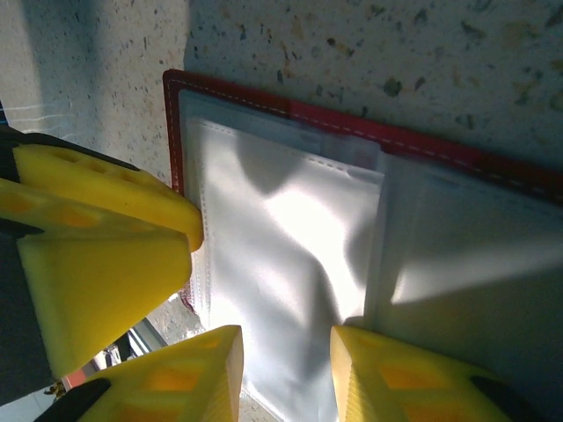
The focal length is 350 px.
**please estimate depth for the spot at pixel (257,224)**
I'd estimate 100 mm.

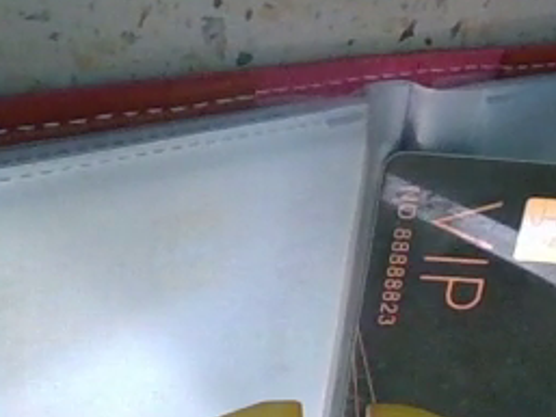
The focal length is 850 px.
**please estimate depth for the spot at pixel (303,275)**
I'd estimate 121 mm.

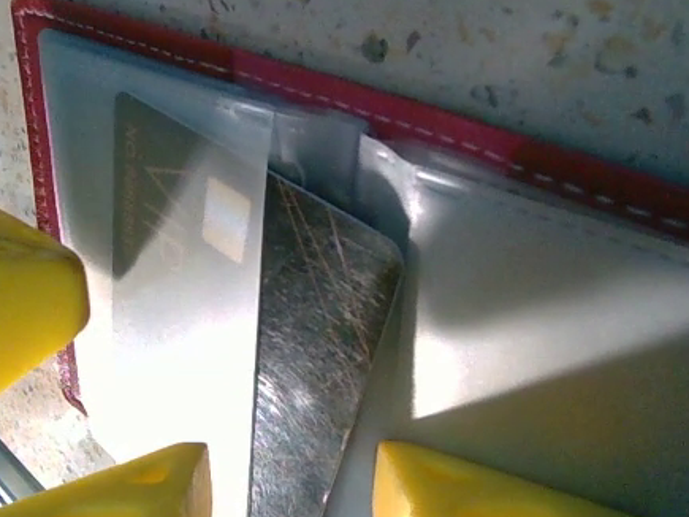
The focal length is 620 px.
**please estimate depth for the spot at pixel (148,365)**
I'd estimate 122 mm.

